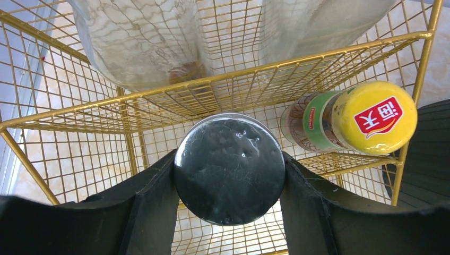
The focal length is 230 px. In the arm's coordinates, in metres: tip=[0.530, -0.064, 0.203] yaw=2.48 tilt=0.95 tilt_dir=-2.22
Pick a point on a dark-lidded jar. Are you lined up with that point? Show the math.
Dark-lidded jar: at (228, 143)
Where the gripper would land, going straight down: (228, 157)
Error right in the picture ≈ 0.001 m
Error up in the picture ≈ 0.008 m
Picture right, in the arm's axes = (cos(yaw), sin(yaw)) = (cos(2.48), sin(2.48)) = (-0.789, 0.614)
Picture up, in the arm's axes = (-sin(yaw), cos(yaw)) = (-0.614, -0.789)
Move = error right × picture right + error up × picture up = 0.001 × (-0.789, 0.614) + 0.008 × (-0.614, -0.789) = (-0.006, -0.006) m
Goal = tip + move = (0.530, -0.064) + (-0.006, -0.006) = (0.524, -0.070) m
Distance to move = √((-0.006)² + (-0.006)²) = 0.008 m
Lined up (within 0.02 m)? 0.008 < 0.02, so yes
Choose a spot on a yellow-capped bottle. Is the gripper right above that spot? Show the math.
Yellow-capped bottle: at (371, 119)
Where the gripper would land, going straight down: (228, 157)
Error right in the picture ≈ 0.062 m
Error up in the picture ≈ 0.019 m
Picture right, in the arm's axes = (cos(yaw), sin(yaw)) = (cos(2.48), sin(2.48)) = (-0.789, 0.614)
Picture up, in the arm's axes = (-sin(yaw), cos(yaw)) = (-0.614, -0.789)
Move = error right × picture right + error up × picture up = 0.062 × (-0.789, 0.614) + 0.019 × (-0.614, -0.789) = (-0.061, 0.023) m
Goal = tip + move = (0.530, -0.064) + (-0.061, 0.023) = (0.469, -0.041) m
Distance to move = √((-0.061)² + 0.023²) = 0.065 m
Lined up (within 0.02 m)? 0.065 ≥ 0.02, so no
